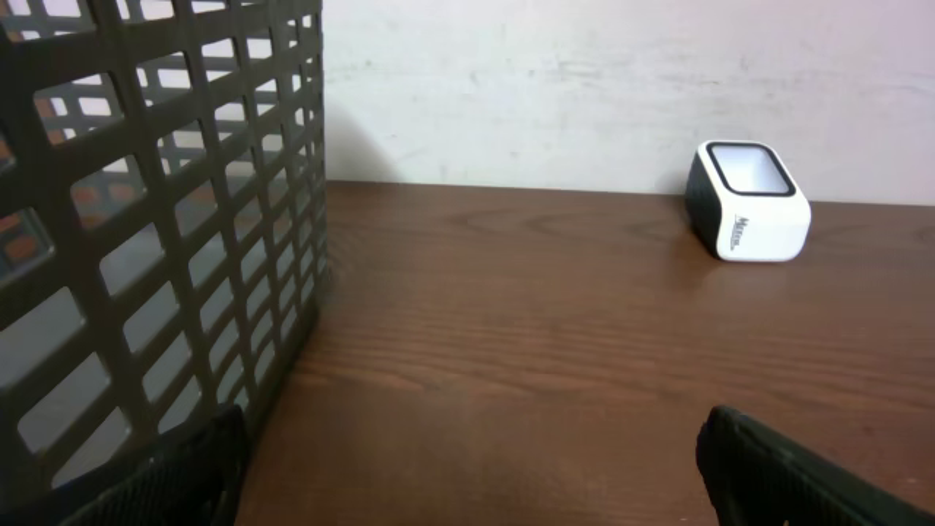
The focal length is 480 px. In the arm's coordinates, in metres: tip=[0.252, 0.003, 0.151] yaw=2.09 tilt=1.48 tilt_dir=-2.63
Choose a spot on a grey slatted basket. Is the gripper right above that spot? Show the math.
Grey slatted basket: at (164, 241)
Going straight down, the gripper lands: below the picture
Gap right in the picture ≈ -0.105 m
Gap up in the picture ≈ 0.078 m
Picture right, in the arm's axes = (cos(yaw), sin(yaw)) = (cos(2.09), sin(2.09)) = (-0.496, 0.868)
Picture up, in the arm's axes = (-sin(yaw), cos(yaw)) = (-0.868, -0.496)
Move = gap right × picture right + gap up × picture up = -0.105 × (-0.496, 0.868) + 0.078 × (-0.868, -0.496) = (-0.016, -0.130) m
New position = tip + move = (0.252, 0.003) + (-0.016, -0.130) = (0.236, -0.127) m
Length of the move = √((-0.016)² + (-0.130)²) = 0.131 m
Lined up (within 0.02 m)? 0.131 ≥ 0.02, so no
